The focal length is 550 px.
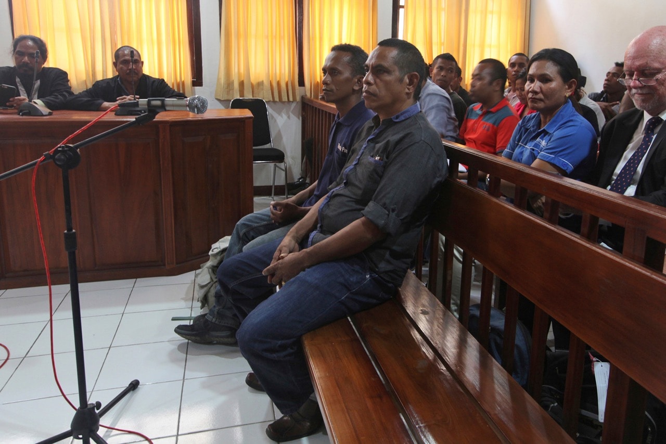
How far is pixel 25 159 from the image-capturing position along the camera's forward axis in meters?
2.92

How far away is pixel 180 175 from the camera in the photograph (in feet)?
10.4

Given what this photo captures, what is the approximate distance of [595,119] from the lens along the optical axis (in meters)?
2.77

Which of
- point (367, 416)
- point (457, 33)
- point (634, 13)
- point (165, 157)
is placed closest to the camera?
point (367, 416)

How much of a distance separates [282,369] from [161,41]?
4.38 meters

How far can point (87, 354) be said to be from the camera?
2.37 metres

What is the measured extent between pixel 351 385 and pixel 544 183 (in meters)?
0.69

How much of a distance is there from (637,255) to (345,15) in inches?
201

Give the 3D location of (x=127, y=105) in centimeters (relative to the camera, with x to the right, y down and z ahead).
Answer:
(-61, -34, 162)

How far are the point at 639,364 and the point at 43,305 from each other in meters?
2.78

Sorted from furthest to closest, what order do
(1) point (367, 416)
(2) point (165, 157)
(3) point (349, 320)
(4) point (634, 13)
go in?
(4) point (634, 13)
(2) point (165, 157)
(3) point (349, 320)
(1) point (367, 416)

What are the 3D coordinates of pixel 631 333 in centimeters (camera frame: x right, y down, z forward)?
(56, 21, 102)

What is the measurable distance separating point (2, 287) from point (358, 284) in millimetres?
2338

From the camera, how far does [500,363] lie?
68.8 inches

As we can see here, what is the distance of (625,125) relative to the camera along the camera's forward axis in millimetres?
1860

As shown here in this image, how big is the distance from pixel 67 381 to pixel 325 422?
1.38 meters

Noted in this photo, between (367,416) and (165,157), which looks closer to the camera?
(367,416)

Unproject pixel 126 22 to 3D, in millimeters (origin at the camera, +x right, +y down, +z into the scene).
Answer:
(-1904, -1834, 5027)

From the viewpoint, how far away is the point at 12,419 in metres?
1.92

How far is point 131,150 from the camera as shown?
3.06 meters

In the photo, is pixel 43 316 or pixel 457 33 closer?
pixel 43 316

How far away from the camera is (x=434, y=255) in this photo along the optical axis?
6.57 ft

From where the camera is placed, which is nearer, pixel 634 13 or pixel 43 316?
pixel 43 316
